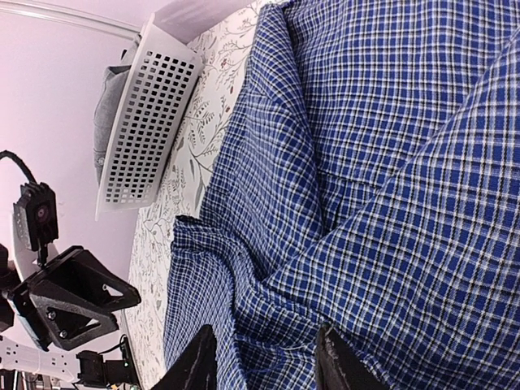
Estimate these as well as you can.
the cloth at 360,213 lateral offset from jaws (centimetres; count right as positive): 4.0
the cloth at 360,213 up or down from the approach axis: up
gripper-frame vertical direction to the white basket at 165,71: up
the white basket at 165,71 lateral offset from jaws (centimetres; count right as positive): -13.4
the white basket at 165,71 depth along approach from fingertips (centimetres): 32.3
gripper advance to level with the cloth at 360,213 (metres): 0.035
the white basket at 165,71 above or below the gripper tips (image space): above
